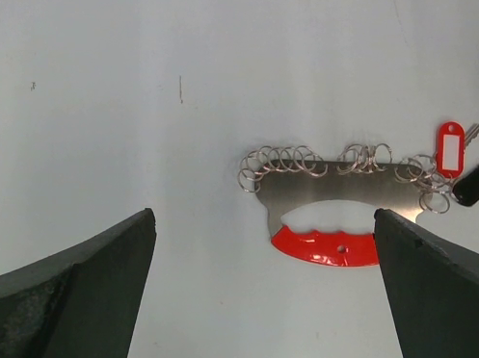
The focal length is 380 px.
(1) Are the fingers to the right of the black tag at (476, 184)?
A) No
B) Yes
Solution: A) No
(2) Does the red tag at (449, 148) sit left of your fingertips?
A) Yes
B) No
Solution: B) No
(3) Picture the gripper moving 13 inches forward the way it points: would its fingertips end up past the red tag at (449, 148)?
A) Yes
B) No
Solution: A) Yes
